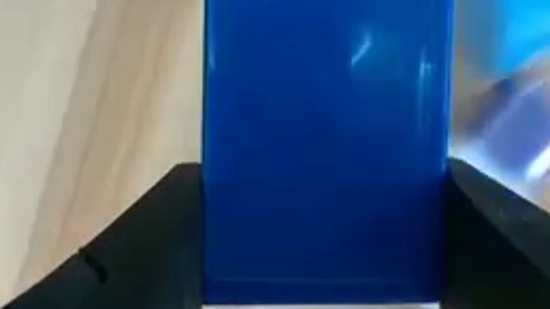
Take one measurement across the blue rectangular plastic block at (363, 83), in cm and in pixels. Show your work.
Actual span ~ 3.5 cm
Opposite edges: (206, 80), (449, 85)
Span in pixels = sqrt((449 - 206)**2 + (85 - 80)**2) = 243 px
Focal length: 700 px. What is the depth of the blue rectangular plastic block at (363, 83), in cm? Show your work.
Depth = focal length * actual span / span in pixels = 700 * 3.5 / 243 = 10.1 cm
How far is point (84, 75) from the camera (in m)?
0.23
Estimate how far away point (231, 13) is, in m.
0.10
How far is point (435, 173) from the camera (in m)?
0.10
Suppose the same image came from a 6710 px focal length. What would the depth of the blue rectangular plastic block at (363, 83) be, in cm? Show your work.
Depth = focal length * actual span / span in pixels = 6710 * 3.5 / 243 = 96.6 cm
